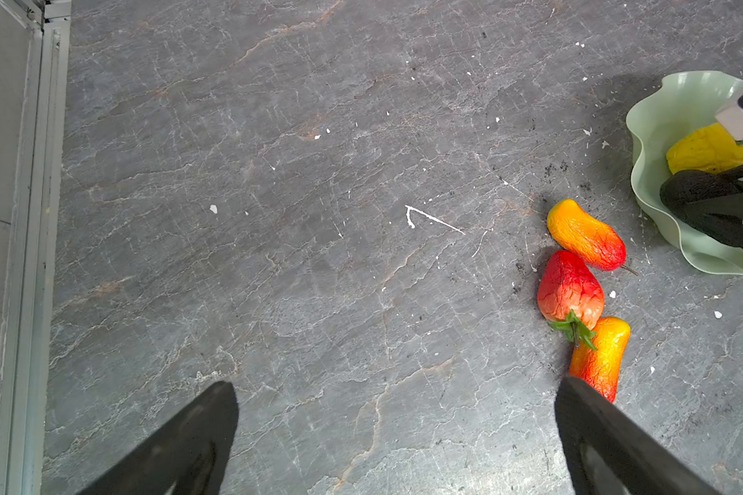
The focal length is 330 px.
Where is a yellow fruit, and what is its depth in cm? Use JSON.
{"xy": [707, 151], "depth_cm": 34.4}
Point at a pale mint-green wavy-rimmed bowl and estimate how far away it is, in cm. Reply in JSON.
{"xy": [680, 108], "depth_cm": 39.4}
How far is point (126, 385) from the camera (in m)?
0.298
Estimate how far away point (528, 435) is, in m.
0.304
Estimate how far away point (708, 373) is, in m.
0.328
